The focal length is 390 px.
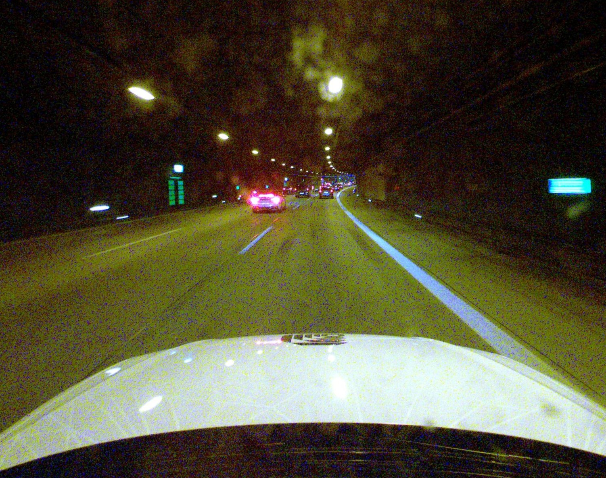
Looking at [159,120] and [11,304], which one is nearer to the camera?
[11,304]

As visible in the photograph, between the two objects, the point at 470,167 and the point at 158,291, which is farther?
the point at 470,167

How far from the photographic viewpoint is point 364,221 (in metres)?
17.2

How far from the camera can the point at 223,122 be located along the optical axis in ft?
65.7

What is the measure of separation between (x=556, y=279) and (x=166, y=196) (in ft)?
82.0

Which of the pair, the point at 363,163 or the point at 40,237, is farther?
the point at 363,163

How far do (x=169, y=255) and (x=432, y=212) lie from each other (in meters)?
13.5

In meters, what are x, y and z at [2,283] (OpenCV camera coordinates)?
(-4.89, 0.69, 6.58)

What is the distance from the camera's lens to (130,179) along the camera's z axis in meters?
21.9

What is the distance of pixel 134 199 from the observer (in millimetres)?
22600

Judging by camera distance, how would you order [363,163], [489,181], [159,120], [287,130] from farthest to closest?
[363,163] → [287,130] → [159,120] → [489,181]

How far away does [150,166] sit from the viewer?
24586 millimetres

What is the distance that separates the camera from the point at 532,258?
8.02 metres

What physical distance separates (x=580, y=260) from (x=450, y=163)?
930 cm

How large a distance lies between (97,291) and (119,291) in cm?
34

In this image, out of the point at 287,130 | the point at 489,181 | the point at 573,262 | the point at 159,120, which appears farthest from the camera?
the point at 287,130

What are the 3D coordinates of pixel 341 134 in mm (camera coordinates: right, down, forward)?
(2754, -7368, 27040)

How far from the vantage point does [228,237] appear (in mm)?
12131

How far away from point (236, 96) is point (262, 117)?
4816 mm

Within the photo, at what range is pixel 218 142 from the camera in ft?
93.4

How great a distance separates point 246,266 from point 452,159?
1118 cm

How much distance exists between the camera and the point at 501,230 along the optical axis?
1143cm

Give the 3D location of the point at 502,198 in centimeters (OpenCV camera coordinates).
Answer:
(592, -119, 1148)
